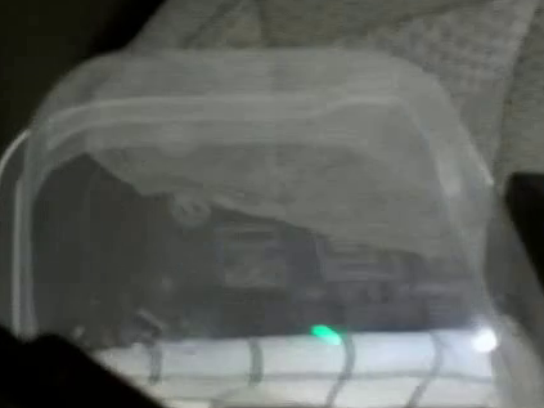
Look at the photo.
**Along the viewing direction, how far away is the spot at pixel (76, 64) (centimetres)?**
18.3 centimetres

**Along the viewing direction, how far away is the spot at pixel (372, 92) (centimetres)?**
18.5 centimetres

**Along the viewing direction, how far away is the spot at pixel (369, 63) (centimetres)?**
18.7 centimetres

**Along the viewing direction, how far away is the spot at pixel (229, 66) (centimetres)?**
17.8 centimetres

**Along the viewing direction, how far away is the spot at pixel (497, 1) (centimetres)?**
18.4 centimetres

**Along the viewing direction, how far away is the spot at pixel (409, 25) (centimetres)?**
18.4 centimetres

